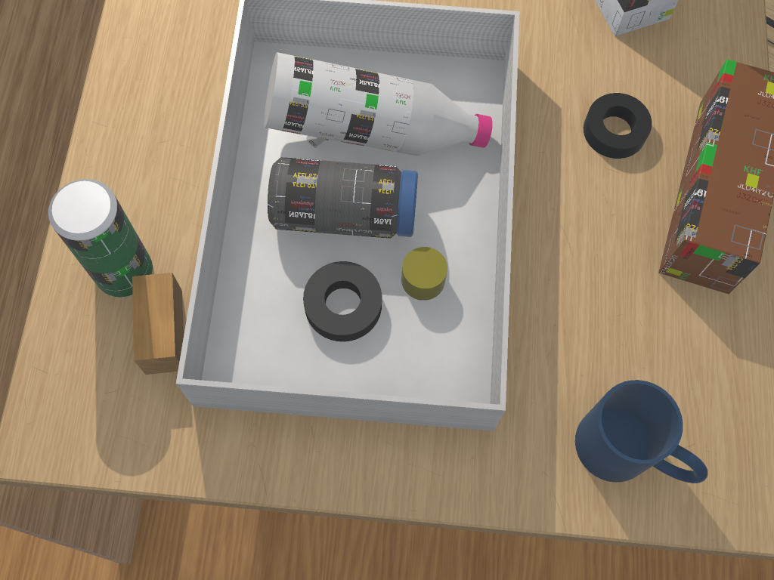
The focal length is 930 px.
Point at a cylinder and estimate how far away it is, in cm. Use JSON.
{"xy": [424, 273], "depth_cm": 81.3}
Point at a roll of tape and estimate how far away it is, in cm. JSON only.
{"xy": [338, 280], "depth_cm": 82.1}
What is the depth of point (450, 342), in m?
0.822
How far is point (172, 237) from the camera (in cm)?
85.8
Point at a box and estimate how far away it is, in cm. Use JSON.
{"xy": [726, 183], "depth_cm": 80.1}
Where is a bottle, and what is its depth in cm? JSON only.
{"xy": [366, 108], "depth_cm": 81.9}
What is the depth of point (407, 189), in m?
0.806
